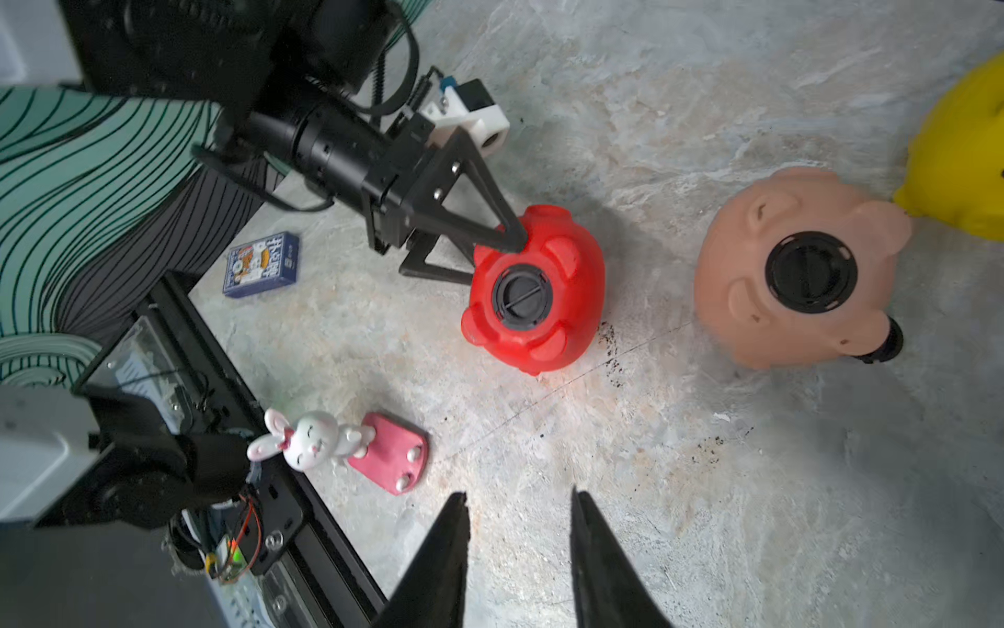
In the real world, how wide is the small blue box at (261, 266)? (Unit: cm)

approximately 6.8 cm

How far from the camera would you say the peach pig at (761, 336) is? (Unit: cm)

approximately 21.0 cm

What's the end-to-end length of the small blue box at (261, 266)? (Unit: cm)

approximately 9.9 cm

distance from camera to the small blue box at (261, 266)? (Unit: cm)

approximately 42.9 cm

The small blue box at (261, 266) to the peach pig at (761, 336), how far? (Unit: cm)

approximately 50.7 cm

